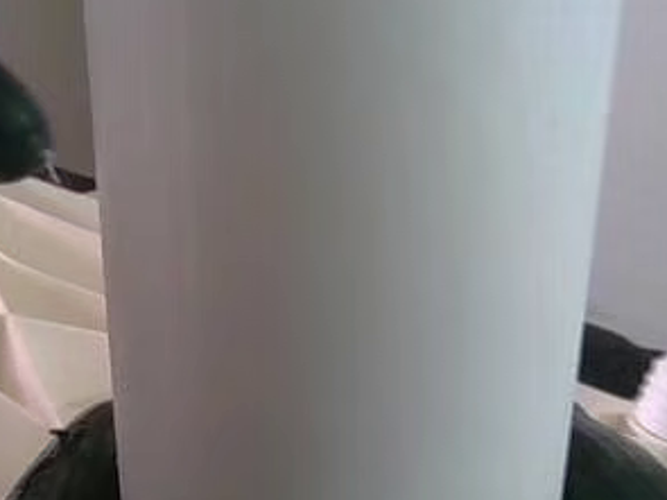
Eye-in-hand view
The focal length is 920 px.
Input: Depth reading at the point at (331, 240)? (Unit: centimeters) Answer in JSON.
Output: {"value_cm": 5.7}
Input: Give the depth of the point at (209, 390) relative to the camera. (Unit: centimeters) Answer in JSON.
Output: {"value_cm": 6.0}
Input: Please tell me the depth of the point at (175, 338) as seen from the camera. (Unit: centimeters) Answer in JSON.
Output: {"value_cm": 6.1}
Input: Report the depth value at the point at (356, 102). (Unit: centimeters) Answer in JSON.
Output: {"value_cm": 5.7}
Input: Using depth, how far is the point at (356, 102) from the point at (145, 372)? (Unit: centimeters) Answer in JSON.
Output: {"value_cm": 2.4}
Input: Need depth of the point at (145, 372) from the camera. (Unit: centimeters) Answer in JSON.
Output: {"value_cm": 6.4}
